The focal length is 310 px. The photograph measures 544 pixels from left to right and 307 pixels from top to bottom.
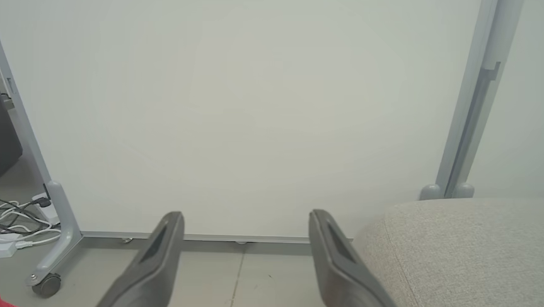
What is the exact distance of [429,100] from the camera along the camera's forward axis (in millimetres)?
686

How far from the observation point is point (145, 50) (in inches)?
25.54

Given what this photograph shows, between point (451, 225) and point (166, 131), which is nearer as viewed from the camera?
point (451, 225)

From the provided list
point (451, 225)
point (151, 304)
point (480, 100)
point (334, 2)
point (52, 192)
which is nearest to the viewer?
point (151, 304)

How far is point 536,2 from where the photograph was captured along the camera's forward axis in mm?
614

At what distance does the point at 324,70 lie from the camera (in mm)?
665

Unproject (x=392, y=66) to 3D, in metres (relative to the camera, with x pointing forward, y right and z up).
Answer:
(0.661, 0.235, 0.170)

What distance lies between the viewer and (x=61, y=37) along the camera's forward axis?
2.094ft

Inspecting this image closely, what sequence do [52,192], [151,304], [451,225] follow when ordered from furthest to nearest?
[52,192]
[451,225]
[151,304]

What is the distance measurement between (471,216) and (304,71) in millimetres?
401

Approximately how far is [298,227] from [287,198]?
0.316 ft

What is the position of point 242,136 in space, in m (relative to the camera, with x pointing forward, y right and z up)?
(0.719, -0.070, 0.039)

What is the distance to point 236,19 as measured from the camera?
0.628 metres

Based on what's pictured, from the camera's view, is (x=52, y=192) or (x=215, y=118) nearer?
(x=215, y=118)

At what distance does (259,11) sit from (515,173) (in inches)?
26.38

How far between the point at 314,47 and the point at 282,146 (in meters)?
0.215

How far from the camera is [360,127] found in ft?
2.326

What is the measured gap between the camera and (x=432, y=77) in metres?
0.668

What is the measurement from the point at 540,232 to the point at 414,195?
0.401 meters

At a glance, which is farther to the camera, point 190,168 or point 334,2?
point 190,168

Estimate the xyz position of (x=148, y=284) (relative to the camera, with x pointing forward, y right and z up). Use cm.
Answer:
(7.4, -3.2, -3.4)

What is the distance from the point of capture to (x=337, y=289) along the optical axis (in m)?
0.080

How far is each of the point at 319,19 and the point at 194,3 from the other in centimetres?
23.9
